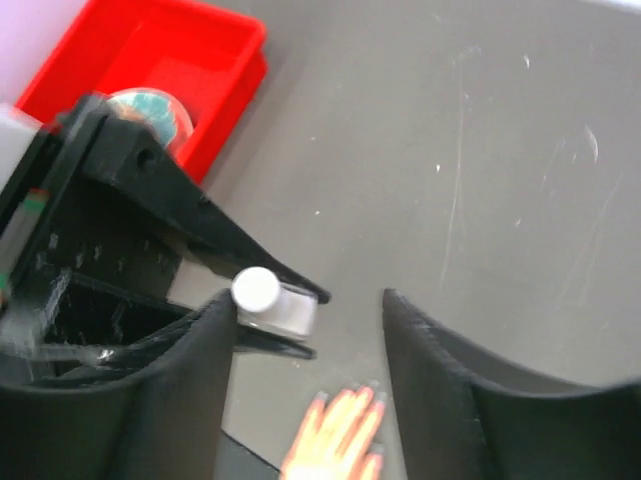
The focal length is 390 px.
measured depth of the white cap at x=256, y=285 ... 13.3cm
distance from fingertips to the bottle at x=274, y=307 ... 1.7cm
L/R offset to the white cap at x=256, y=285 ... left by 1.8cm
